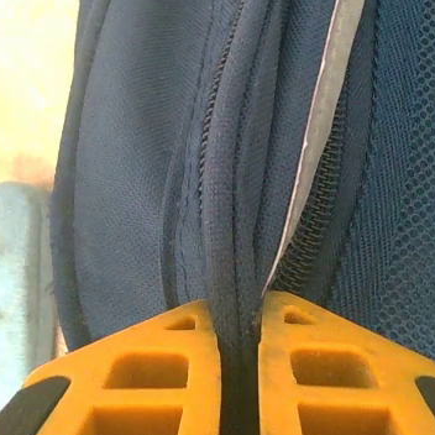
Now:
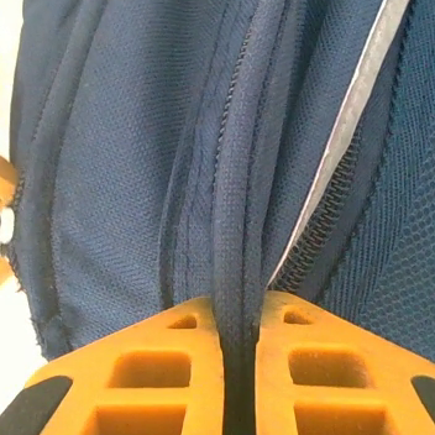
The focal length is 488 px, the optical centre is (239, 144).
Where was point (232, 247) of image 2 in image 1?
moved
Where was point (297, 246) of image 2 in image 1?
moved
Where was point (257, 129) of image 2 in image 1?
moved
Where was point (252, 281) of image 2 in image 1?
moved
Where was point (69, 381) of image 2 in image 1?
on the gripper
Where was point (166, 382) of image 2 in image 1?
on the gripper
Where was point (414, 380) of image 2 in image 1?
on the gripper
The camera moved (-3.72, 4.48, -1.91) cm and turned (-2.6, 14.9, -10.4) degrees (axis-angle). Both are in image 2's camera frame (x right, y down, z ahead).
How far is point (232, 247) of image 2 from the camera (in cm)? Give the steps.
Match in image 1: it moved, so can't triangulate
Depth by eye: about 7.5 cm
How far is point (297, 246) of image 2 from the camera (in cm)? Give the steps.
Match in image 1: it moved, so can't triangulate
Depth by eye: about 9.4 cm
